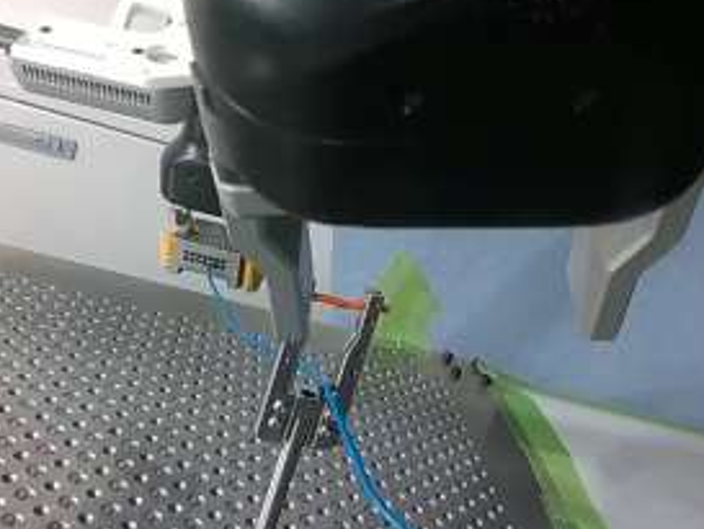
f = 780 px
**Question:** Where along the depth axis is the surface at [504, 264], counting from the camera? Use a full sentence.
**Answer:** The distance from the camera to the surface at [504, 264] is 101.6 centimetres.

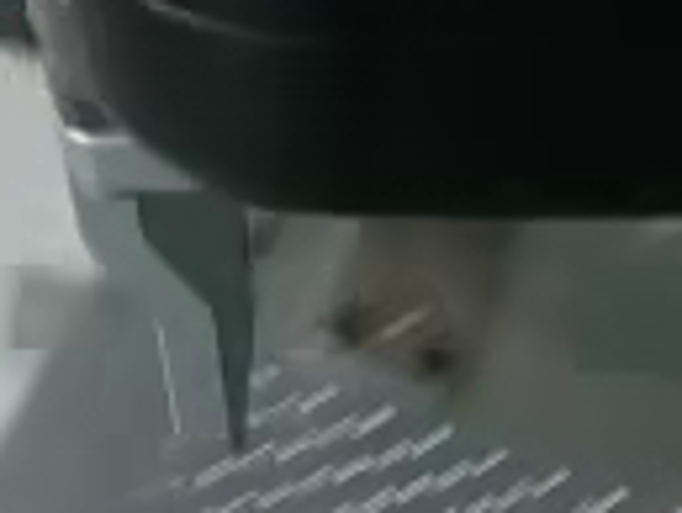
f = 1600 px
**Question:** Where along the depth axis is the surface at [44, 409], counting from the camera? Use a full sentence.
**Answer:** The distance from the camera to the surface at [44, 409] is 49.2 centimetres.

